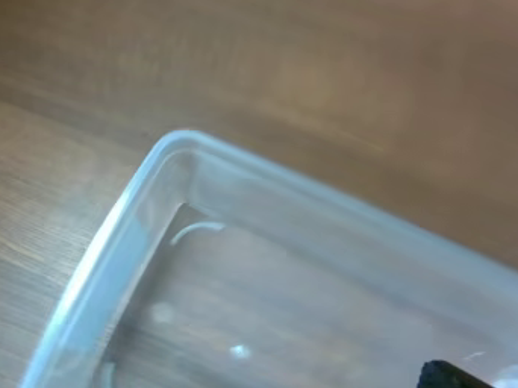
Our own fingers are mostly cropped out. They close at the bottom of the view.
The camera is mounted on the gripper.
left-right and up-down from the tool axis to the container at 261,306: 50 millimeters to the right and 140 millimeters down
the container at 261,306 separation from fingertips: 256 millimeters
